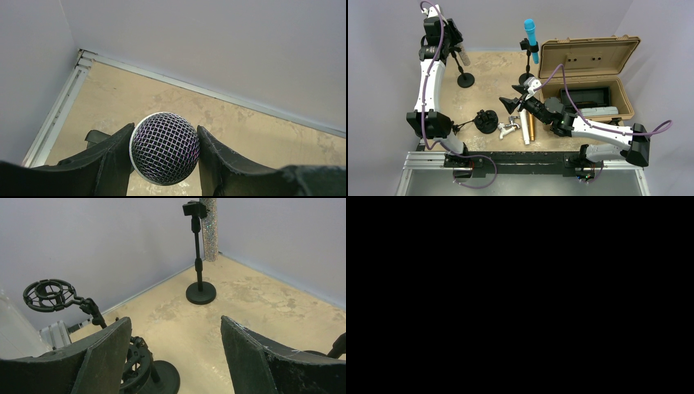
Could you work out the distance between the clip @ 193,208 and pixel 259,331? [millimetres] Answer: Straight line: 383 mm.
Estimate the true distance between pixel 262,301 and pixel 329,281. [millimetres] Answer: I'd say 209 mm.
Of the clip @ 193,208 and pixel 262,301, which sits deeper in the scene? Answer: Pixel 262,301 lies farther out.
